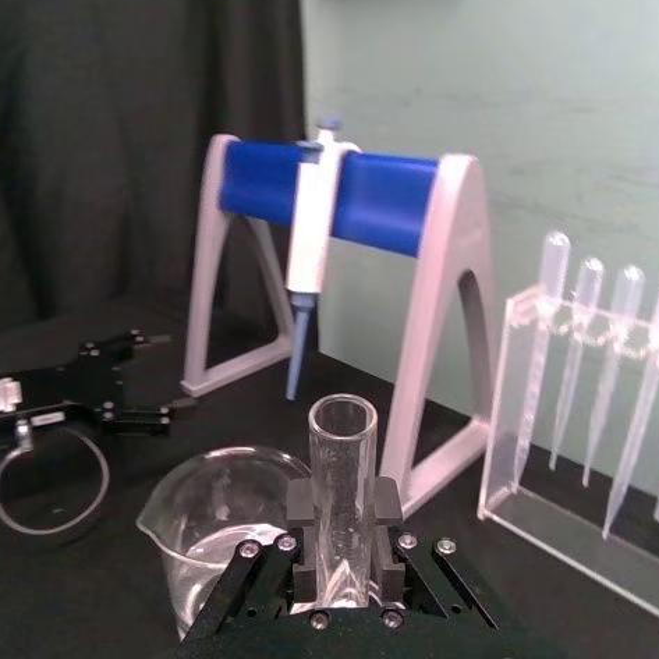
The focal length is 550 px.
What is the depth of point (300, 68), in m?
0.900
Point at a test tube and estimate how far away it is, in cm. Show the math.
Pixel: (343, 418)
Edges: (314, 500), (374, 500)
Span in the image = 374 - 314 = 60 px
Actual span ≈ 1.6 cm
Distance = focal length * actual span / span in the image = 550 * 1.6 / 60 = 14.7 cm
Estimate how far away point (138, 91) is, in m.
0.813
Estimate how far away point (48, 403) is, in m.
0.412
